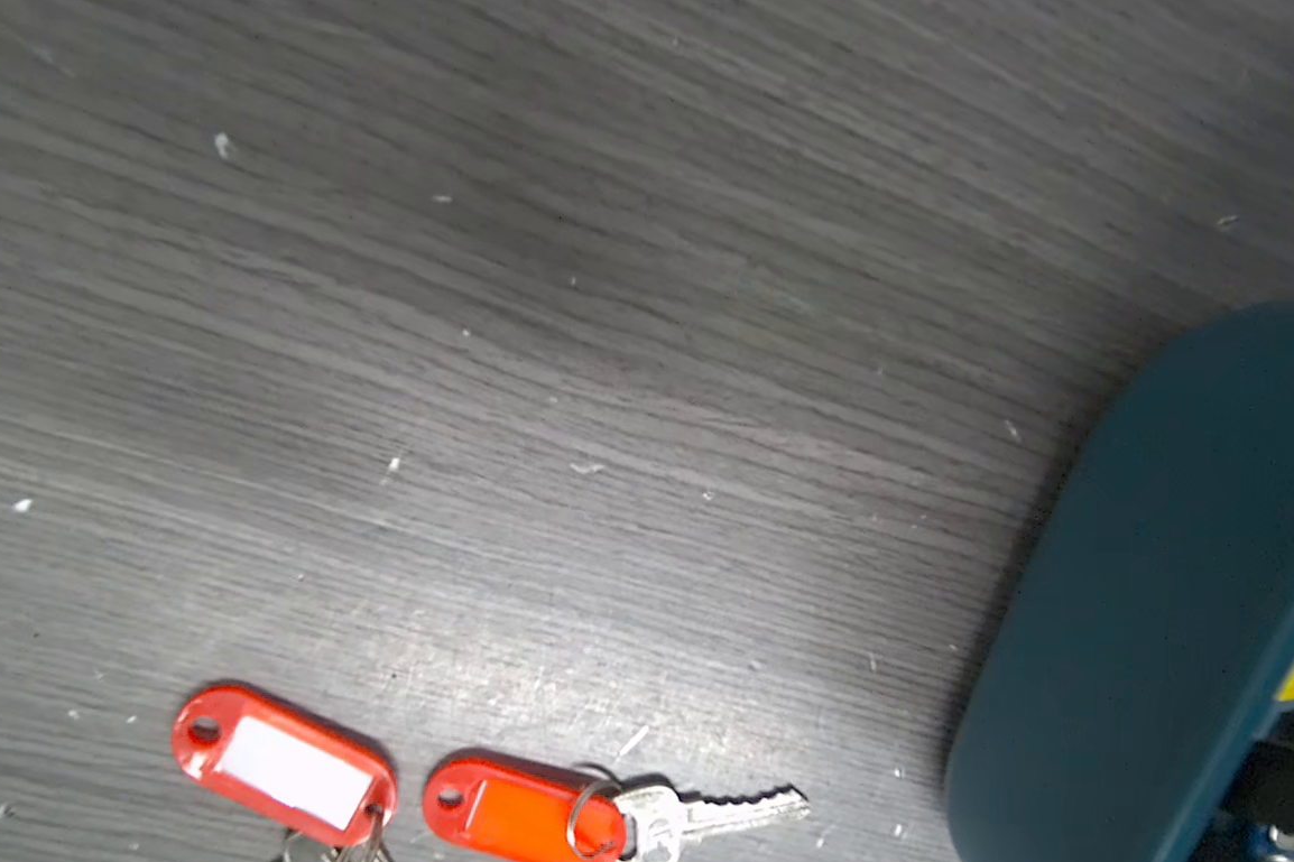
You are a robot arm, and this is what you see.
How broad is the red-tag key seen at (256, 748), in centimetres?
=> Roughly 2.3 cm
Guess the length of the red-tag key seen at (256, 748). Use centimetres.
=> Roughly 4.8 cm
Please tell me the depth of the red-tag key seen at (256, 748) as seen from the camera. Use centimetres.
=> Roughly 15.8 cm
